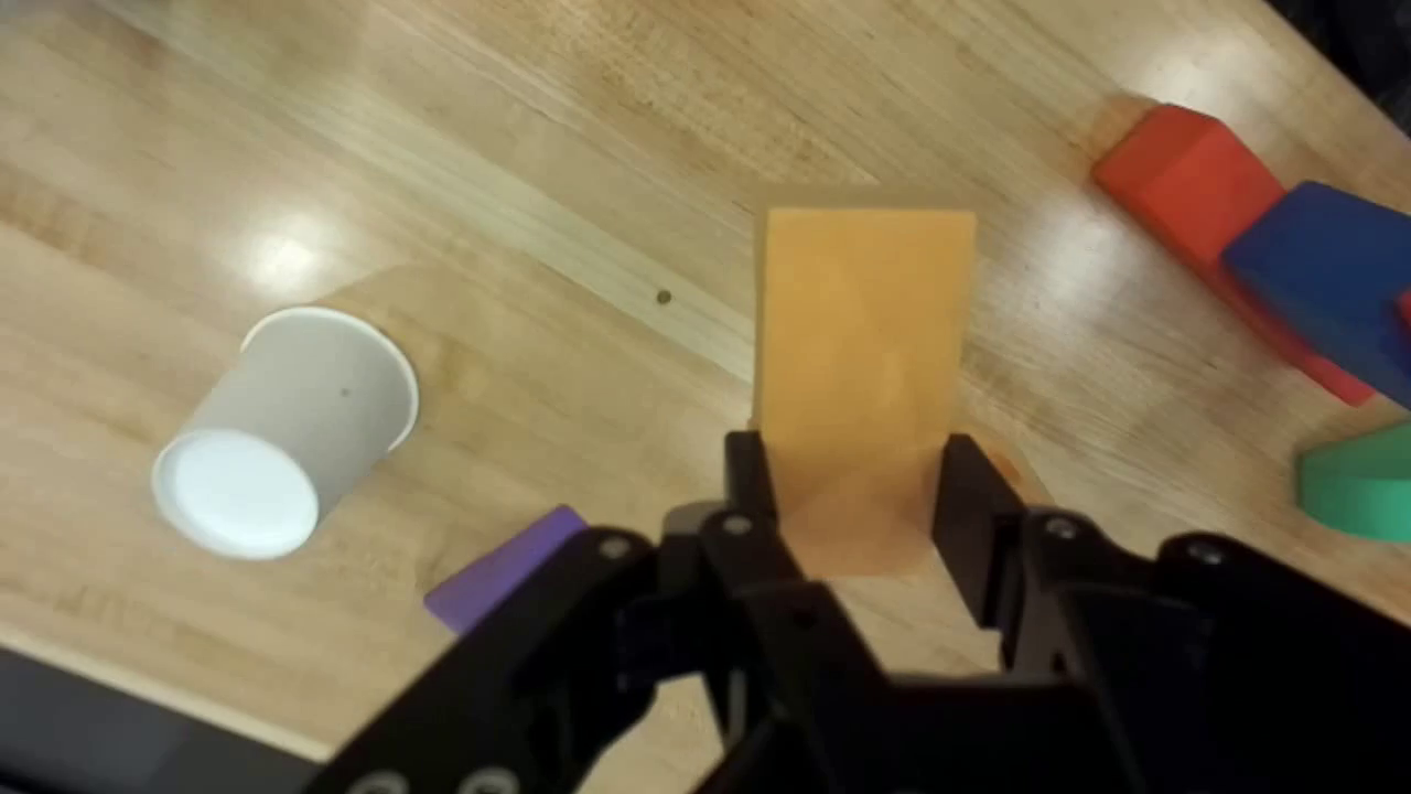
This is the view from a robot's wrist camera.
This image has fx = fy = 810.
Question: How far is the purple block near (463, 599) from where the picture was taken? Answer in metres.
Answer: 0.417 metres

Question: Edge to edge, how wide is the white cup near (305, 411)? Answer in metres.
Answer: 0.061 metres

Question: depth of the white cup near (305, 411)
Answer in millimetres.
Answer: 301 millimetres

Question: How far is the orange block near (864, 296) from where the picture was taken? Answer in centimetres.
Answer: 13.4 centimetres

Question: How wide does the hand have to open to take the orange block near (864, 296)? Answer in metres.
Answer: 0.035 metres

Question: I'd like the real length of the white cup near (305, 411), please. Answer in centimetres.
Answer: 10.6 centimetres

